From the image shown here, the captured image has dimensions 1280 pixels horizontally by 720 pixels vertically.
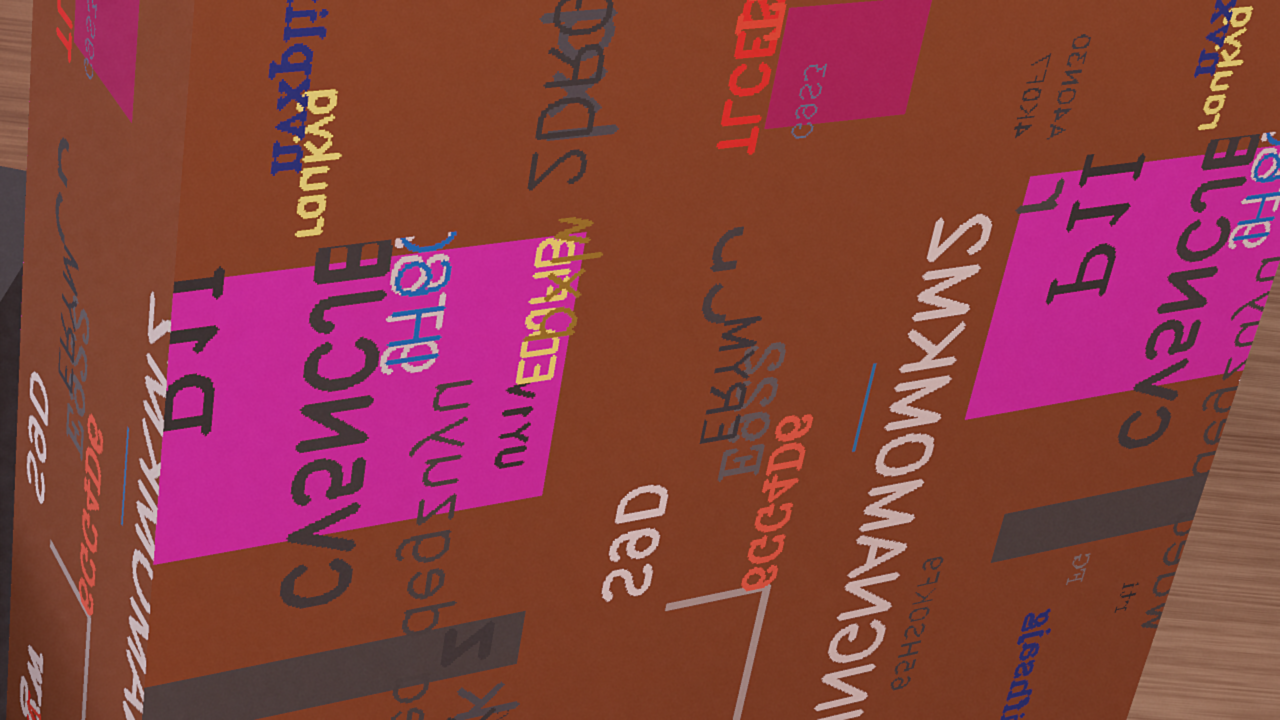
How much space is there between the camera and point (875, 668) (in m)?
0.41

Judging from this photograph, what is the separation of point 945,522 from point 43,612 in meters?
0.14

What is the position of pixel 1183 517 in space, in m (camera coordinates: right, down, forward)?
(0.090, 0.026, 0.425)

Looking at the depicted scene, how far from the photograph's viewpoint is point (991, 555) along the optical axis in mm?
406

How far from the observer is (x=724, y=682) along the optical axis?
15.42 inches

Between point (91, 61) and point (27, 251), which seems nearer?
point (91, 61)

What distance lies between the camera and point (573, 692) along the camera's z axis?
376 millimetres

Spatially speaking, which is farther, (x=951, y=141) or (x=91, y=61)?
(x=951, y=141)

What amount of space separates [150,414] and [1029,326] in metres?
0.13

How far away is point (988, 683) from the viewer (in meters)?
0.42

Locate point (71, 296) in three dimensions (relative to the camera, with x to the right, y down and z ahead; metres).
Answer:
(-0.075, -0.008, 0.341)

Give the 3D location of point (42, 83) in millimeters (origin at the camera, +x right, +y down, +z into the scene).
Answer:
(-79, -36, 339)

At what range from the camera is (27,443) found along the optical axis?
0.37 m

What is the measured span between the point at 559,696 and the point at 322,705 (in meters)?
0.04

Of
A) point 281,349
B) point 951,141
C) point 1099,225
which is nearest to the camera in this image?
point 281,349

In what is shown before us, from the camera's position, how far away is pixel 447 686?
0.36 metres

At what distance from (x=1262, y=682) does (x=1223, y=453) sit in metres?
0.27

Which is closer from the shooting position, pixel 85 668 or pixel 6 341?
pixel 85 668

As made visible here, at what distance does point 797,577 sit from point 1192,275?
0.08 m

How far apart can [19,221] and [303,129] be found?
15.9 cm

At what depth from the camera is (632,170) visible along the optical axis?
0.33 metres

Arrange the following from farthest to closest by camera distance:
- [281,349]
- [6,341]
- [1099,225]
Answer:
[6,341]
[1099,225]
[281,349]

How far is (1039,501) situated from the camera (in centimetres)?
40.5
